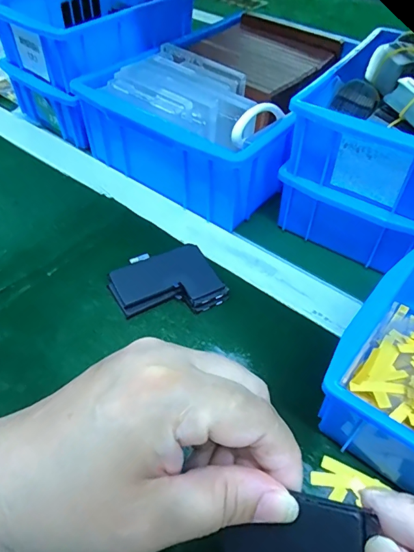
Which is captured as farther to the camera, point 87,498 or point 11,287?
point 11,287

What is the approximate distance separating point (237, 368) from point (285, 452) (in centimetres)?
3.4

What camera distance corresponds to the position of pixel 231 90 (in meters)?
0.414

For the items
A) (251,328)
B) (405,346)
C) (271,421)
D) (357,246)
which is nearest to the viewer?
(271,421)

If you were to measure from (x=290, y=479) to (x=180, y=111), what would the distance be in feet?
1.087

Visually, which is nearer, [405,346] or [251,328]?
[405,346]

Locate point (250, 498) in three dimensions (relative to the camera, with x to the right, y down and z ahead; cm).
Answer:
(1.5, 7.6, 14.2)

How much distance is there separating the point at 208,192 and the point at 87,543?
0.939 ft

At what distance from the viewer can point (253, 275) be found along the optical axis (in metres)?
0.346

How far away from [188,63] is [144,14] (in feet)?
0.239

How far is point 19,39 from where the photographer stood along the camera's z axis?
432mm

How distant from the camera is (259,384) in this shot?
16.2 centimetres

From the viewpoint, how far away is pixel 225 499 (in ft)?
0.457

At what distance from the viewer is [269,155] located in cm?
35.8

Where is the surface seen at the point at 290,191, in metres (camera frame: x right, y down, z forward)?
(0.071, -0.072, 0.354)

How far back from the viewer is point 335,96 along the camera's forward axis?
345 millimetres

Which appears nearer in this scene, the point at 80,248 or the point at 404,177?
the point at 404,177

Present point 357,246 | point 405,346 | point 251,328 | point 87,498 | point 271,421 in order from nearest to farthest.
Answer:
point 87,498
point 271,421
point 405,346
point 251,328
point 357,246

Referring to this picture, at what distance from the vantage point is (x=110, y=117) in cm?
38.3

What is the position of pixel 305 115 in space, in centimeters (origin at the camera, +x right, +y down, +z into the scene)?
(7.1, -11.5, 29.9)

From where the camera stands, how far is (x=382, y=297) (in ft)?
0.824

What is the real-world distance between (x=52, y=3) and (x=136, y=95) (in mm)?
203

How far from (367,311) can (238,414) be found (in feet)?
0.455
